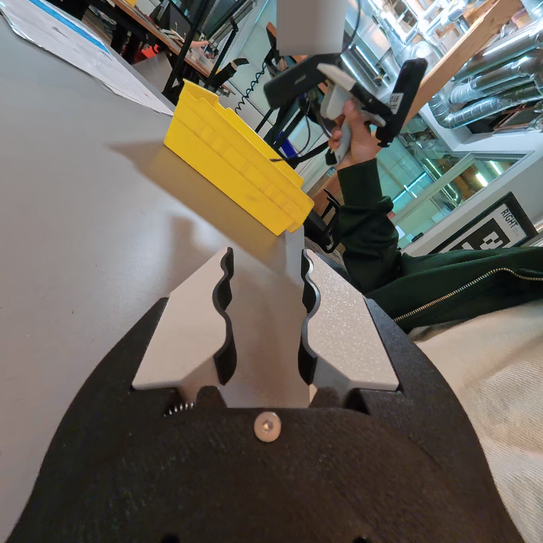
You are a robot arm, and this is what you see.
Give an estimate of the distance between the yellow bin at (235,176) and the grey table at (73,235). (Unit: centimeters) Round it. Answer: Around 30 centimeters, point to point.
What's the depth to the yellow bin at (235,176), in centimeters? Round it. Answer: The camera is 41 centimeters from the yellow bin at (235,176).
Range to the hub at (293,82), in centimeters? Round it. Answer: That's 38 centimeters.
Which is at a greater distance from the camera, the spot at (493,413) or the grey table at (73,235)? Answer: The spot at (493,413) is further.
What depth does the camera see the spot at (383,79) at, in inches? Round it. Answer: Looks like 173 inches.
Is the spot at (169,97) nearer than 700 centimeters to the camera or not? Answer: yes
